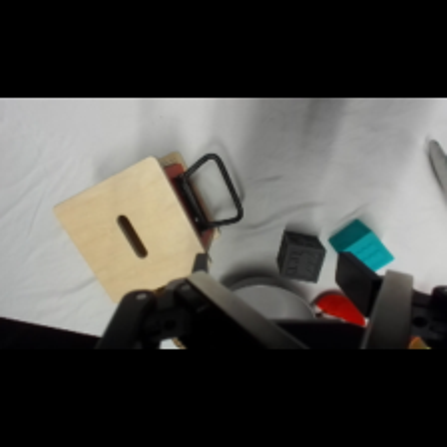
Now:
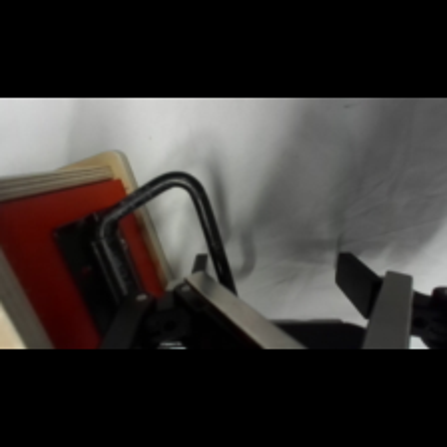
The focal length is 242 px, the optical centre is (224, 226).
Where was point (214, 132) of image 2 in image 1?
[218, 137]
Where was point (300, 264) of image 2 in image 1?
[263, 189]
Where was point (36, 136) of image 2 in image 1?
[137, 150]
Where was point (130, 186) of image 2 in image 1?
[184, 165]
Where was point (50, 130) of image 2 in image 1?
[144, 146]
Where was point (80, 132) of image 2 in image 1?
[158, 145]
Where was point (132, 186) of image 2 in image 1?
[185, 165]
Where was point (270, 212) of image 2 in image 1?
[246, 167]
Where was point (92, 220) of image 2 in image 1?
[179, 176]
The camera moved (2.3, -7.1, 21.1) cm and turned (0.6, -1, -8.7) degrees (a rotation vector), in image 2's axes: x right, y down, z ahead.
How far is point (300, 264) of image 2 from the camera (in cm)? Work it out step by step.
In image 1: (263, 189)
Lens distortion: small
With the camera's turn undone = (263, 189) rotated by (-0.6, 1, 8.7) degrees = (272, 198)
Shift in y = 198 − 264 = -66 px
Pixels from centre = 198 − 226 = -28 px
Depth = (focal length × move down − pixels from centre × move ahead) ÷ shift = (242 × (-7.1) − (-28) × 21.1) ÷ (-66) = (-1718.2 − (-590.8)) ÷ (-66) = -1127.4 ÷ (-66) = 17.1 cm
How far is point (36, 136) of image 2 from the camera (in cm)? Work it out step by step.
In image 1: (137, 150)
Lens distortion: small
With the camera's turn undone = (137, 150) rotated by (-0.6, 1, 8.7) degrees = (154, 141)
Shift in x = 154 − 36 = 118 px
Pixels from centre = 154 − 224 = -70 px
Depth = (focal length × move right − pixels from centre × move ahead) ÷ shift = (242 × 2.3 − (-70) × 21.1) ÷ 118 = (556.6 − (-1477)) ÷ 118 = 2033.6 ÷ 118 = 17.2 cm
